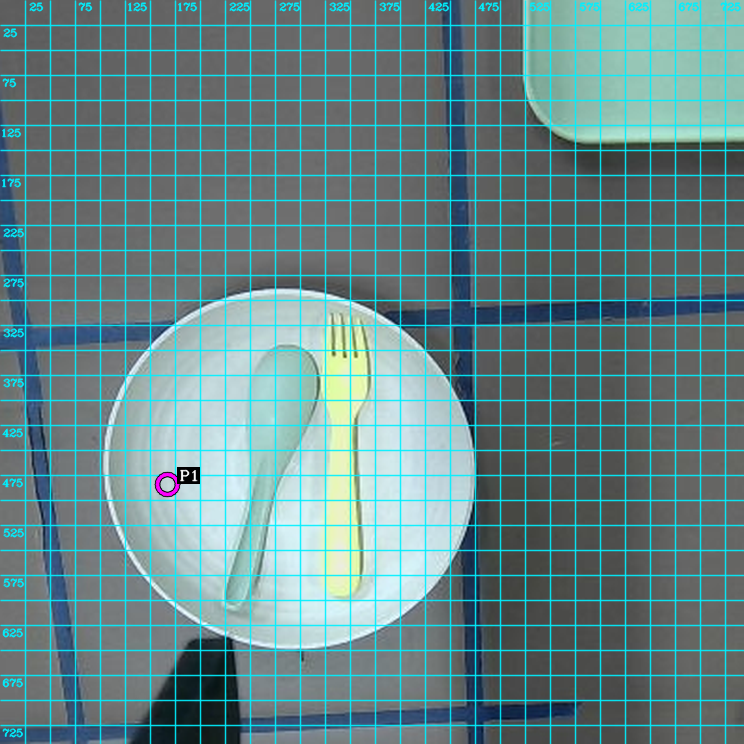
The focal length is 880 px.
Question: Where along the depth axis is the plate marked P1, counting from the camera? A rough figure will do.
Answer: 491 mm

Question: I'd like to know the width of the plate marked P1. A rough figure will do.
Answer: 200 mm

